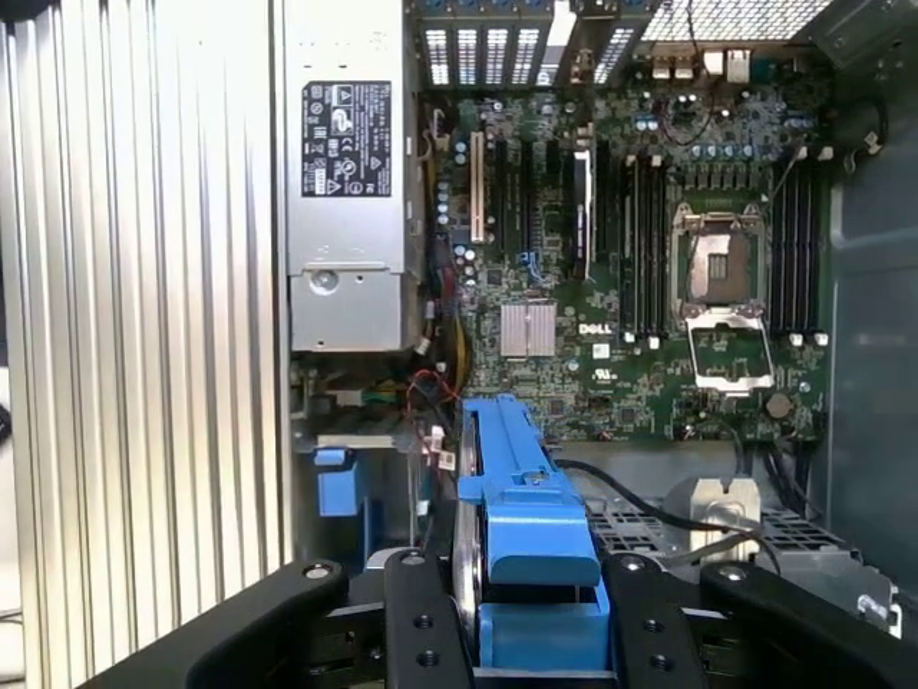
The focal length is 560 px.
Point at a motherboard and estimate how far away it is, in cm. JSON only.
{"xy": [613, 218], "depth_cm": 45.5}
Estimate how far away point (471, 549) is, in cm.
10.7
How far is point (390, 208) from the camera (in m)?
0.315
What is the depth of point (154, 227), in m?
0.481
